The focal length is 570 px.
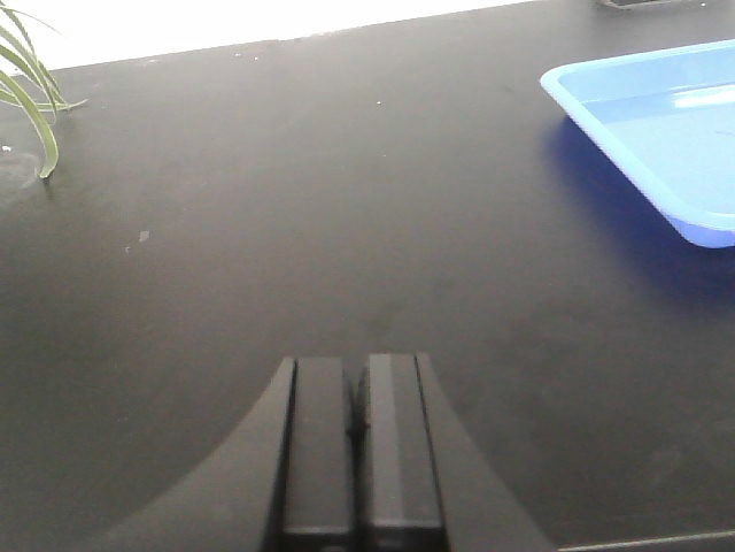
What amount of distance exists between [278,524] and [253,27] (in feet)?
2.699

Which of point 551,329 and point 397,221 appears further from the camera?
point 397,221

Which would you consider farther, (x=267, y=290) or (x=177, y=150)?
(x=177, y=150)

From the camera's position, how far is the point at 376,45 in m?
0.721

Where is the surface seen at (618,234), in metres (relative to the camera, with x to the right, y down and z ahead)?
(0.157, -0.012, 0.344)

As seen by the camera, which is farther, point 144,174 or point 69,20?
point 69,20

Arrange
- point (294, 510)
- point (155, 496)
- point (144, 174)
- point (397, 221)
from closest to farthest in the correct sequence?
1. point (294, 510)
2. point (155, 496)
3. point (397, 221)
4. point (144, 174)

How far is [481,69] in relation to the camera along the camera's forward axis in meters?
0.604

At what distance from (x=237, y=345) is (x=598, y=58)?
1.597ft

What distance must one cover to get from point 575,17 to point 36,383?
2.300ft

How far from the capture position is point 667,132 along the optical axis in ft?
1.420

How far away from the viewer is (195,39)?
0.807 m

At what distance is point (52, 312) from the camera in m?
0.357

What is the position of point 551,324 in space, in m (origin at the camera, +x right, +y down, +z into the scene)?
(0.099, 0.037, 0.291)

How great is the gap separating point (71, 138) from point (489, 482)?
63.0 centimetres

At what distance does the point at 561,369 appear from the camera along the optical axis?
0.267m

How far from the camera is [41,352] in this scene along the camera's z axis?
12.85 inches

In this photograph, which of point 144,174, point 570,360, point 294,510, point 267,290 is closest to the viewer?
point 294,510

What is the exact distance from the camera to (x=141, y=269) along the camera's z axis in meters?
0.382

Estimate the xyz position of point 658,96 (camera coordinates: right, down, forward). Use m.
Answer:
(0.253, -0.133, 0.482)

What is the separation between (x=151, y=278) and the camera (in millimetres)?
372

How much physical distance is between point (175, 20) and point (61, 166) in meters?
0.349

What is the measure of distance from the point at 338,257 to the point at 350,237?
22mm
